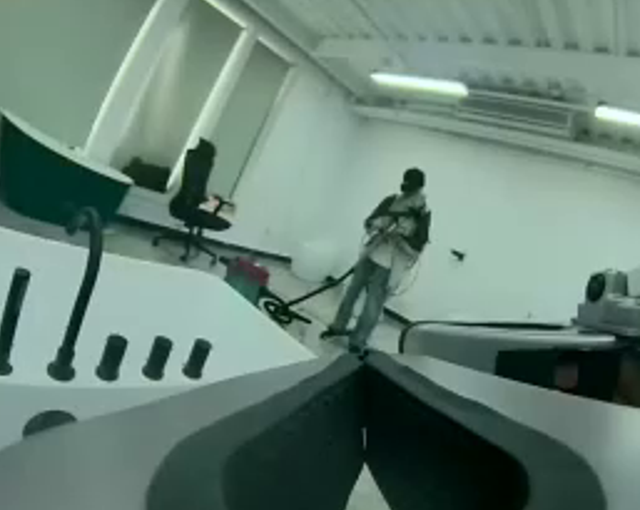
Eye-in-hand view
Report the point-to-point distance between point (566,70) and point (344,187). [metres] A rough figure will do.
3.6 m
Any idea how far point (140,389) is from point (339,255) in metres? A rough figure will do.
4.6 m
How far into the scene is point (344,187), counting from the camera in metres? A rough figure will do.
5.5 m
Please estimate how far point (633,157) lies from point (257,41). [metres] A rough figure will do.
4.4 m
